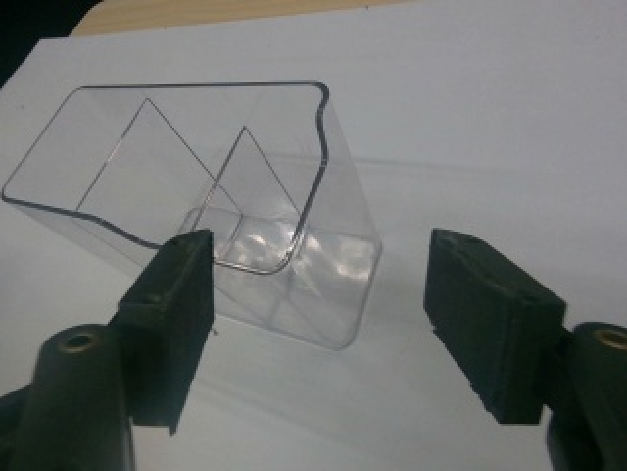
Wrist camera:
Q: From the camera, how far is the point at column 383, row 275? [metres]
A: Roughly 0.208m
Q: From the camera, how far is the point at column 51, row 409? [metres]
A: Roughly 0.052m
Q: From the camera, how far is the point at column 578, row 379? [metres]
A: Roughly 0.064m
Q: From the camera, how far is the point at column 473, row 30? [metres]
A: Roughly 0.267m
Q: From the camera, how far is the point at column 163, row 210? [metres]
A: Roughly 0.209m
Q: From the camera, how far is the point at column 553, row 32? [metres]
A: Roughly 0.246m
